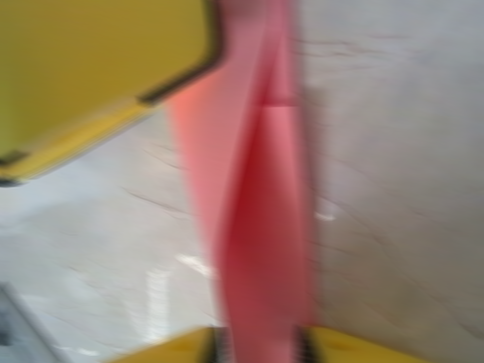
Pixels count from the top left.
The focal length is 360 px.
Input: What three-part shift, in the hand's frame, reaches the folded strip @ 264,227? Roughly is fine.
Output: Right by 0 centimetres / up by 3 centimetres / forward by 1 centimetre
